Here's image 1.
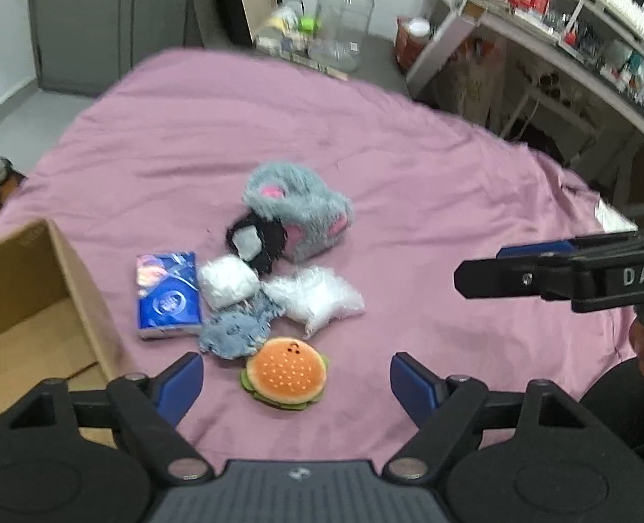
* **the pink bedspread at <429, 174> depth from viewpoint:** 49.2 centimetres
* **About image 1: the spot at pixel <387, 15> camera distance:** 92.4 centimetres
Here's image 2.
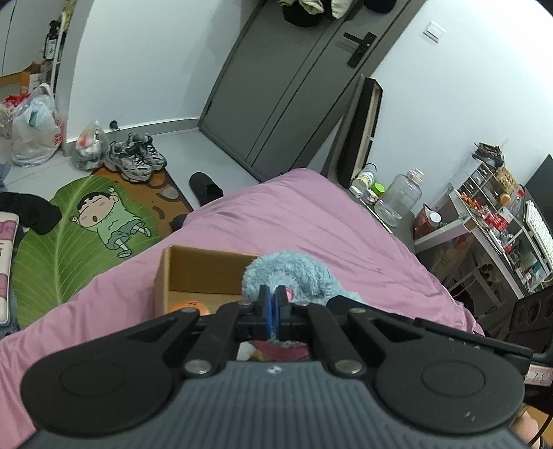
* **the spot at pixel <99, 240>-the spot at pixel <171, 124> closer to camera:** the spot at pixel <99, 240>
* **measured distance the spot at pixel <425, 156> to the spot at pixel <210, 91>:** 128.6 centimetres
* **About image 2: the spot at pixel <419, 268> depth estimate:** 68.5 centimetres
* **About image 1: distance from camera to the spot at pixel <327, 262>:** 35.8 centimetres
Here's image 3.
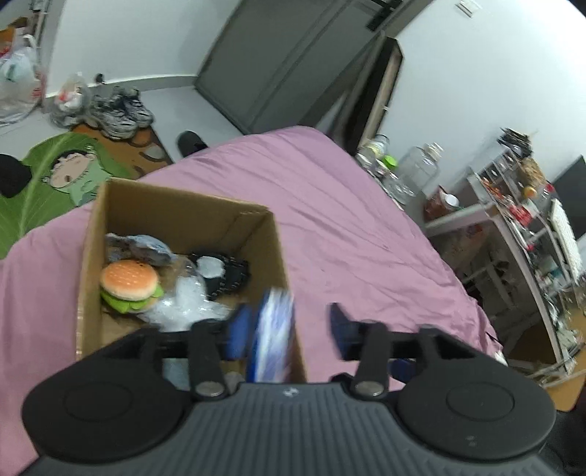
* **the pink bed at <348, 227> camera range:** 48.9 centimetres
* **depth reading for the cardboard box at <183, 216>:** 22.7 centimetres
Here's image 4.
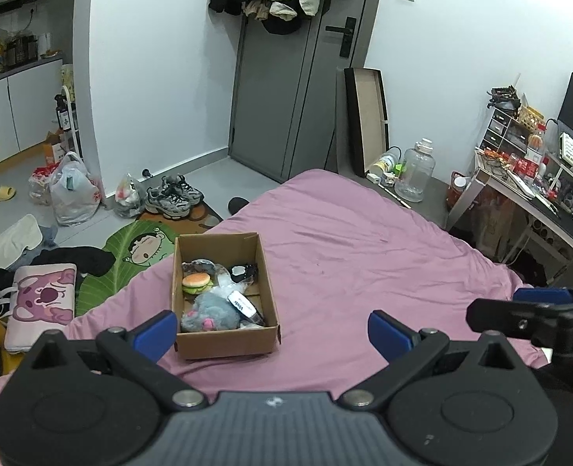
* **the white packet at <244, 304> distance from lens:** 43.8 centimetres
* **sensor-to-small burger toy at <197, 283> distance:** 49.0 centimetres
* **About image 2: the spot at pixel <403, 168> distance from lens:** 109.9 centimetres
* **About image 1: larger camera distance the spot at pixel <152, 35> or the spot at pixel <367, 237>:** the spot at pixel <152, 35>
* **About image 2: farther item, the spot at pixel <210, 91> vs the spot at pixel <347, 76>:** the spot at pixel <210, 91>
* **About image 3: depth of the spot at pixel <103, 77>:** 81.2 centimetres
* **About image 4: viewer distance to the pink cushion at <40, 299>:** 73.9 centimetres
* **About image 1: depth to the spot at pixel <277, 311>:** 29.1 centimetres
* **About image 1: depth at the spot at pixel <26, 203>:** 30.9 centimetres
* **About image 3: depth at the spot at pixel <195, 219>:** 23.5 centimetres
